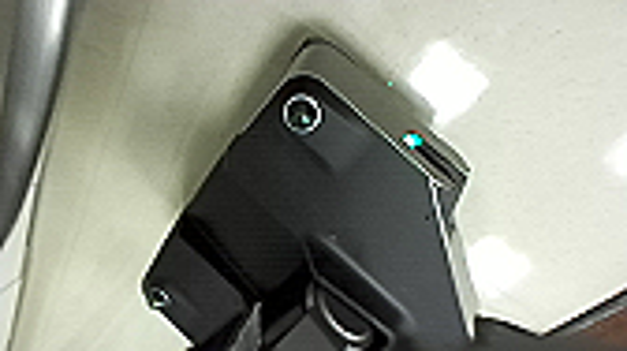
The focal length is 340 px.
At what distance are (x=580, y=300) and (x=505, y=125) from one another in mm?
497

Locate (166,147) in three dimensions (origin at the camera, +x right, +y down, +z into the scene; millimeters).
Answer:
(-389, -74, 896)

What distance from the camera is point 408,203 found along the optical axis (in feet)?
1.549

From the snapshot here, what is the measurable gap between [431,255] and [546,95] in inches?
17.00

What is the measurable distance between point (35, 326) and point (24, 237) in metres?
0.589

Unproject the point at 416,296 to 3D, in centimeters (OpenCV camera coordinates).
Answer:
(15.7, 18.5, 51.3)

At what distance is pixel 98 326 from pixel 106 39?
1124 millimetres

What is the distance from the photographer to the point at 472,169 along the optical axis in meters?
0.742

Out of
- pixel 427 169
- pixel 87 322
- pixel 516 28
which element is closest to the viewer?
pixel 427 169

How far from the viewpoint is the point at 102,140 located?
3.060 feet

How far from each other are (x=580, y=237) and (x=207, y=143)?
902mm

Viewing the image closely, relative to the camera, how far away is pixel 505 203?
2.483 ft

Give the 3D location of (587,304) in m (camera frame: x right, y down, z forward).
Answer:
(0.667, 0.313, 0.816)

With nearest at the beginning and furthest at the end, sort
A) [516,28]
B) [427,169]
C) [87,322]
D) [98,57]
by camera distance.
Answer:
[427,169], [516,28], [98,57], [87,322]

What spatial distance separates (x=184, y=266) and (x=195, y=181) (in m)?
0.300

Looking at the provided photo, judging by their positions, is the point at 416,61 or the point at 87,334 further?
the point at 87,334

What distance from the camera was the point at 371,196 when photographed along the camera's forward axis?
1.598ft

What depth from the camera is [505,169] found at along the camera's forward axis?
728 millimetres

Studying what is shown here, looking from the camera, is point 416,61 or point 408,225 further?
point 416,61

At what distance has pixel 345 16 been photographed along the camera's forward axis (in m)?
0.670

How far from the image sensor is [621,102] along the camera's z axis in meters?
0.638

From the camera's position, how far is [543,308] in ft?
2.780

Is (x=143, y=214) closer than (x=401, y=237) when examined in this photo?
No
